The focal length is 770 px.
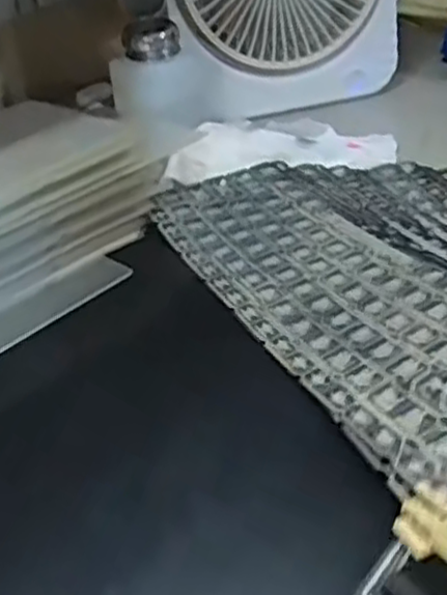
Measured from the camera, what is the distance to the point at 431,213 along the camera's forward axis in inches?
18.54

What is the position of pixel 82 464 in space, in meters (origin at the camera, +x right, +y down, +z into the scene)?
(-0.063, 0.074, 0.348)

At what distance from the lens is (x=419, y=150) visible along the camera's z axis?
0.552 metres

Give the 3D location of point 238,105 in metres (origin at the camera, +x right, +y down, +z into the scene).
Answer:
(0.012, -0.157, 0.624)

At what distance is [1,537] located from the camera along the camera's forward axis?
316 millimetres

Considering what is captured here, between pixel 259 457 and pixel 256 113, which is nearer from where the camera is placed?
pixel 259 457

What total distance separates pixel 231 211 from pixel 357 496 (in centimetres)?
25.3

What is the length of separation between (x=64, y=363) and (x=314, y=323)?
0.133 metres

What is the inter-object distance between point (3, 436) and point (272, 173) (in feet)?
0.906

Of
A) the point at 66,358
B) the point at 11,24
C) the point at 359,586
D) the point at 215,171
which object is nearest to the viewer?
the point at 359,586

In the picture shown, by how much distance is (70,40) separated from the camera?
72.7 centimetres

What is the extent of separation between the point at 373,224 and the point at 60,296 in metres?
0.194

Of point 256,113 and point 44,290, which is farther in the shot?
point 256,113

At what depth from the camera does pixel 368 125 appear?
61.1cm

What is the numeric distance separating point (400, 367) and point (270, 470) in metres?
0.078

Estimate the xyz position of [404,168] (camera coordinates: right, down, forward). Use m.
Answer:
(0.127, -0.090, 0.530)

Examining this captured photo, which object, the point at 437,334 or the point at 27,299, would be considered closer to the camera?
the point at 437,334

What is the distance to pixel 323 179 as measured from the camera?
53.7 centimetres

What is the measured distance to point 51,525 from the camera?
319mm

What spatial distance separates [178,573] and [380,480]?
8.5 centimetres

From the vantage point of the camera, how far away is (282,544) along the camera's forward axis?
0.967 feet

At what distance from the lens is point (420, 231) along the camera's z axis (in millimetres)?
454

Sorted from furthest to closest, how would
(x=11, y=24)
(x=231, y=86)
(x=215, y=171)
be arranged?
(x=11, y=24) → (x=231, y=86) → (x=215, y=171)
